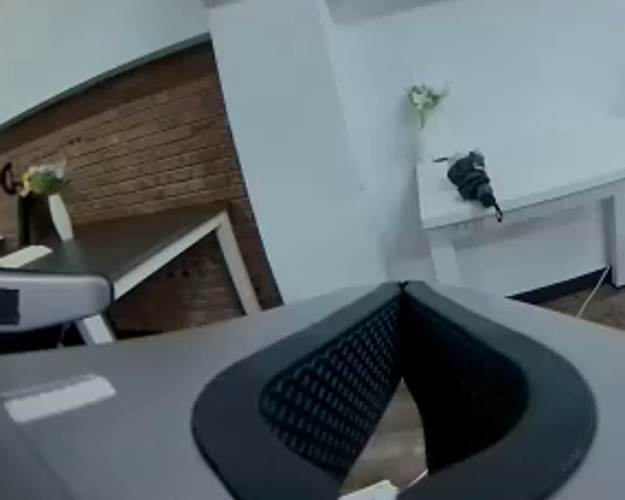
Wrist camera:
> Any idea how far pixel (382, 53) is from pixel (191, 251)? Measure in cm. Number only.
126.7
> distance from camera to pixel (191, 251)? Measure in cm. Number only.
168.4
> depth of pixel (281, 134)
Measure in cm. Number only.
108.5
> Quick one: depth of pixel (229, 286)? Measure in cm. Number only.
169.6
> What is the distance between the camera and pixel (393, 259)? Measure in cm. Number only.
135.6
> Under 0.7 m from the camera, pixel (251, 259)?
no
